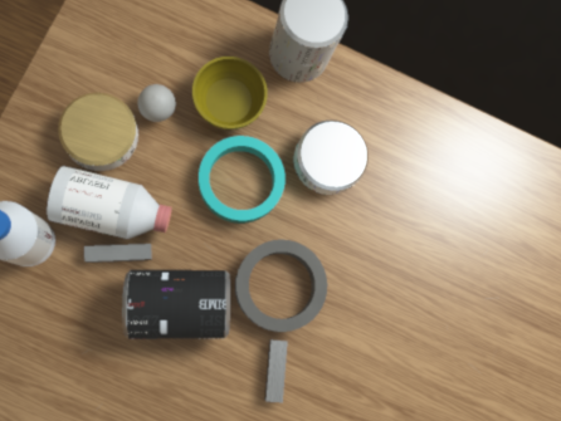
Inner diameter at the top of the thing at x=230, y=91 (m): 0.080
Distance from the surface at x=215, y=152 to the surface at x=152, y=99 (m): 0.092
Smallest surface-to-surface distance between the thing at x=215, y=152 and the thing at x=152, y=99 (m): 0.061
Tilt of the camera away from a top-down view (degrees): 12
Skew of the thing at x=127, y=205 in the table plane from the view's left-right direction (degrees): 13
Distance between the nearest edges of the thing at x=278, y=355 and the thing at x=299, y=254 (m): 0.010
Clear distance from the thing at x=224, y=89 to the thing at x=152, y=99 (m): 0.022
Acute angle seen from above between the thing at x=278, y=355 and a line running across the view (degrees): 85
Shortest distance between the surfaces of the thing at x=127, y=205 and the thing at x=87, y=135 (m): 0.009
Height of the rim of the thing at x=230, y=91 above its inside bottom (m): 0.029
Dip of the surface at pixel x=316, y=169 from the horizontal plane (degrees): 1
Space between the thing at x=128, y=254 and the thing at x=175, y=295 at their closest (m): 0.017
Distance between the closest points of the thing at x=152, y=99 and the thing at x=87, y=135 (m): 0.010
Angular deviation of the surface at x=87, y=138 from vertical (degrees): 90
